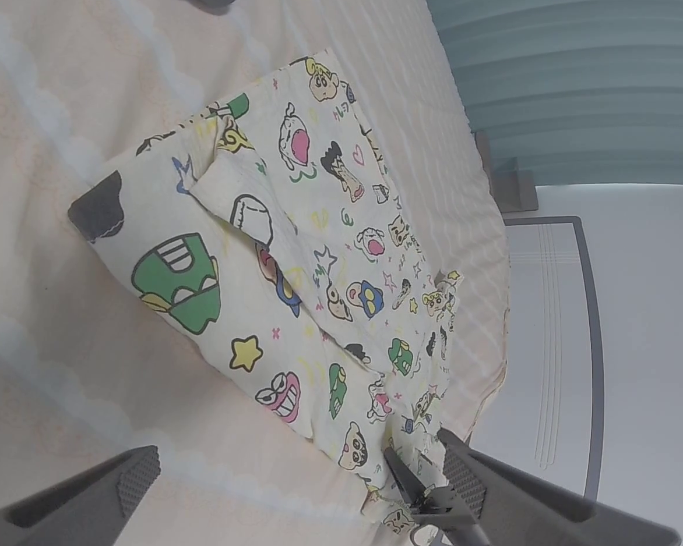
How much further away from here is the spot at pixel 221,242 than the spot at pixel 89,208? about 5.0 cm
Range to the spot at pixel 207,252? about 12.9 cm
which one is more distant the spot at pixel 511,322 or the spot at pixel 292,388 the spot at pixel 511,322
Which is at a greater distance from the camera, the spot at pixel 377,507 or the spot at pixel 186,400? the spot at pixel 377,507
